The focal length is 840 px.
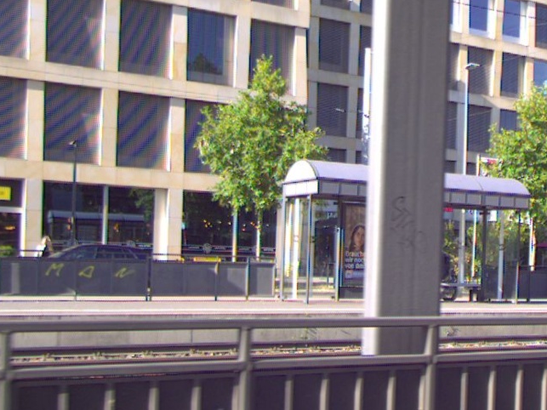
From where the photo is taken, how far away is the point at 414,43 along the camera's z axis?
10.2ft

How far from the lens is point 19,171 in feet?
113

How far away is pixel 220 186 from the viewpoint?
100 ft

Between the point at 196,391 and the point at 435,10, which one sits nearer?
the point at 435,10

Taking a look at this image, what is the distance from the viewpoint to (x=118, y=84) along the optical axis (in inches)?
1419

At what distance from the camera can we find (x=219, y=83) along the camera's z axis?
123 ft

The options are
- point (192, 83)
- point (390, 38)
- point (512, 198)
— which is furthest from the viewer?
point (192, 83)

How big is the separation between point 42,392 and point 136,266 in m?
11.8

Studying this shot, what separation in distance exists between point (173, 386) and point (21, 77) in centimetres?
3026

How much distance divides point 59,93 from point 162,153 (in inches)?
179

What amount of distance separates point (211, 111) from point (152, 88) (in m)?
5.85

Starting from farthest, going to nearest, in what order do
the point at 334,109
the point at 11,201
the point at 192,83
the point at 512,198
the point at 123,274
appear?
the point at 334,109, the point at 192,83, the point at 11,201, the point at 512,198, the point at 123,274

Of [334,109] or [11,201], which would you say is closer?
[11,201]

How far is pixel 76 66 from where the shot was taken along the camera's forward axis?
35.3 m

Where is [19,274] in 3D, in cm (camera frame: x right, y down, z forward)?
(-479, 131, 1698)

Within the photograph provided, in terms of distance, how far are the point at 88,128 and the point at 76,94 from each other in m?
1.29

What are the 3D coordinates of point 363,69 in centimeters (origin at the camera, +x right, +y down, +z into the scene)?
(33, -47, 303)

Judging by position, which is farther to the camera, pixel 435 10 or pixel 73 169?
pixel 73 169

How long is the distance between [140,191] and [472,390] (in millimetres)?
39565

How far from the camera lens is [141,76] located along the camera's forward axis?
36188 mm

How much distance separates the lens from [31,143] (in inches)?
1360

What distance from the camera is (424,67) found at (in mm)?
3076

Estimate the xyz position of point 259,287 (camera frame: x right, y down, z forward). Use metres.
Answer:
(-0.28, 1.76, 18.77)
